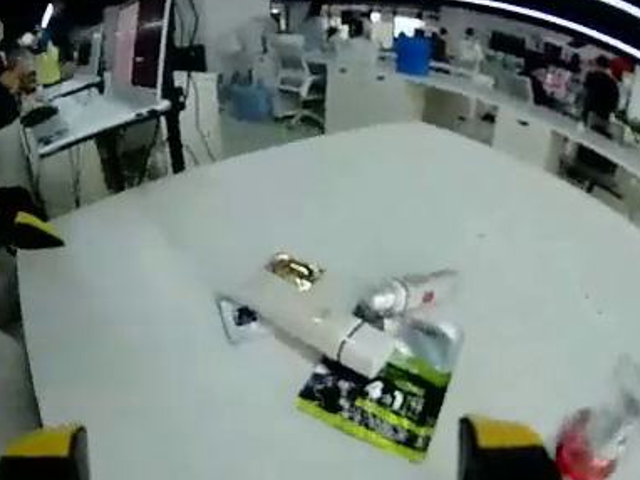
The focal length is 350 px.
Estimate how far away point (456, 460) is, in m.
0.22
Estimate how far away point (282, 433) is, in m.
0.25
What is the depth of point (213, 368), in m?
0.30
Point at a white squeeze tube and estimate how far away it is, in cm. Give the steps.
Pixel: (344, 338)
Edge pixels: (306, 343), (325, 307)
Size in the image = sqrt((325 - 306)**2 + (343 - 307)**2) = 41 px
True size ~ 3.6 cm
Distance from the camera = focal length * true size / size in the image = 350 * 3.6 / 41 = 30.7 cm
